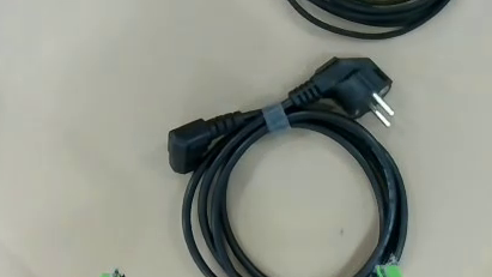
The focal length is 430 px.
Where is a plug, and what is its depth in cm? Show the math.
Position in the image: (352, 82)
Endpoints: (341, 107), (352, 58)
Apparent span = √((352 − 341)² + (107 − 58)²) = 50 px
Physical span ≈ 3.3 cm
Depth = focal length × physical span / apparent span = 430 × 3.3 / 50 = 28.4 cm
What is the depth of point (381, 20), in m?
0.277
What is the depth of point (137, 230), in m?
0.314
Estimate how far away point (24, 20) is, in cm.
31.1
